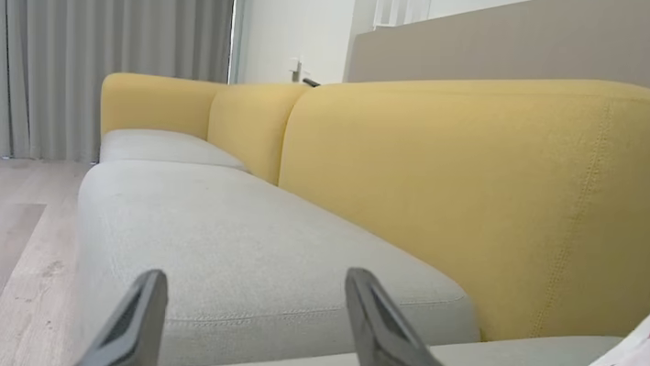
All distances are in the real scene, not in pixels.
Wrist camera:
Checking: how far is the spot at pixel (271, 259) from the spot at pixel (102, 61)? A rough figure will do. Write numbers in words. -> Three hundred eighteen centimetres
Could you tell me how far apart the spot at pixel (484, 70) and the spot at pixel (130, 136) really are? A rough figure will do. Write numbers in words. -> One hundred sixty-two centimetres
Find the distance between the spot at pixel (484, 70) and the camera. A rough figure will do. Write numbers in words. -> One hundred thirty-one centimetres
